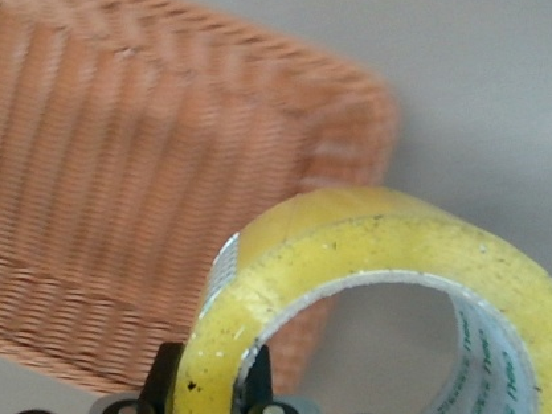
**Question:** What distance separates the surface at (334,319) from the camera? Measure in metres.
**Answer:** The depth is 0.376 m.

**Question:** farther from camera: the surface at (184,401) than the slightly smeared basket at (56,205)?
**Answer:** no

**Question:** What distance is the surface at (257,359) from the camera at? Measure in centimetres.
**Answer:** Roughly 15.0 cm from the viewpoint.

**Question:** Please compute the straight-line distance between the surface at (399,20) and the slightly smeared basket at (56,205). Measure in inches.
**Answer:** approx 10.3 in

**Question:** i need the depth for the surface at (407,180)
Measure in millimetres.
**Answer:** Maybe 351 mm.

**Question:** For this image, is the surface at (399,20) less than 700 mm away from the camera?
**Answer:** yes

